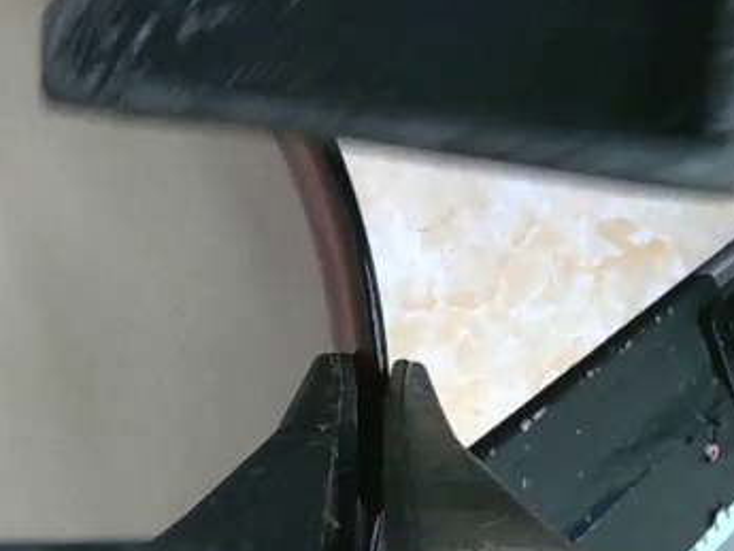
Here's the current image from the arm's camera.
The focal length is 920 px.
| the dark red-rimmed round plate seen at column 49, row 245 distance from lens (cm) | 20 |
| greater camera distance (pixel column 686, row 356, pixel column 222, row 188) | pixel column 686, row 356 |
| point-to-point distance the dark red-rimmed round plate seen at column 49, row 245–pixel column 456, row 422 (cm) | 23 |
